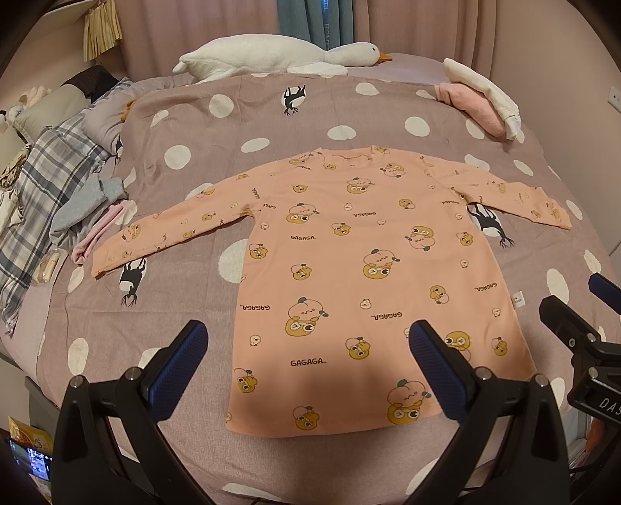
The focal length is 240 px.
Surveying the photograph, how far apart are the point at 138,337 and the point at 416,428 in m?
0.347

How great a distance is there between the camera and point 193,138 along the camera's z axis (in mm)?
498

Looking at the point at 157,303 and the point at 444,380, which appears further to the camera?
the point at 157,303

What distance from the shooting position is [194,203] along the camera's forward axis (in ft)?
1.288

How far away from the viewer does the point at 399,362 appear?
0.216 meters

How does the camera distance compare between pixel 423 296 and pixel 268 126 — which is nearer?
pixel 423 296

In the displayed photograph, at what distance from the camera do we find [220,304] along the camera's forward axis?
0.891 ft

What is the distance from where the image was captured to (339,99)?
521 mm

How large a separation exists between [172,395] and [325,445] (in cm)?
18.1

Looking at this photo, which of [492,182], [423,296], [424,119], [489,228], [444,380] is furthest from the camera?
[424,119]

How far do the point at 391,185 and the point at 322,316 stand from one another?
0.257m

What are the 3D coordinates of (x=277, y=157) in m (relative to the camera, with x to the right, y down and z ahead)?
(-0.067, -0.192, 0.457)

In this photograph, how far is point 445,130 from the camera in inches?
19.24

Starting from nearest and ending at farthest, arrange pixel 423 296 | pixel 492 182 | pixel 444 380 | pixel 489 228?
pixel 444 380 → pixel 423 296 → pixel 489 228 → pixel 492 182

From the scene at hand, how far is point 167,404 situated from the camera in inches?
2.45

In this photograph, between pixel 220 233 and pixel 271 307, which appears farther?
pixel 220 233

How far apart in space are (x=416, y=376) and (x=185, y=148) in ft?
2.051

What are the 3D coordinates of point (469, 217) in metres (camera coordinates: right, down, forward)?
(0.258, -0.058, 0.325)

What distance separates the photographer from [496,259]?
275mm

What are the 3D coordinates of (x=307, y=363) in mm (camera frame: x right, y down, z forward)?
(-3, 112, 225)

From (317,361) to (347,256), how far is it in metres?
0.136

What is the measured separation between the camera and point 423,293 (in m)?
0.261

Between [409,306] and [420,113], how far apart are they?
523mm
